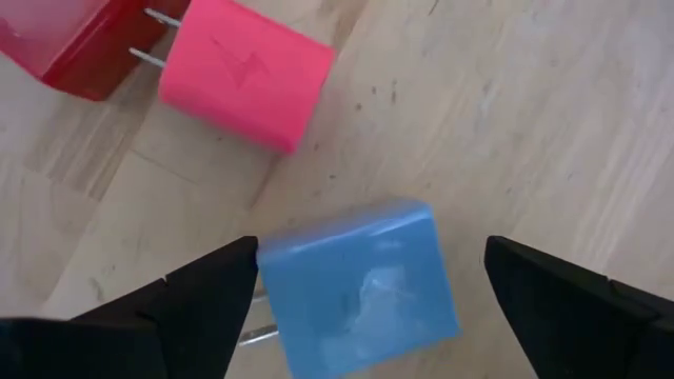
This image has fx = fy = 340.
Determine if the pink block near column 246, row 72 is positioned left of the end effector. yes
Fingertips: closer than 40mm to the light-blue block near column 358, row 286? yes
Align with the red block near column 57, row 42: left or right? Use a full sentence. From the hand's current position, the red block near column 57, row 42 is to the left.
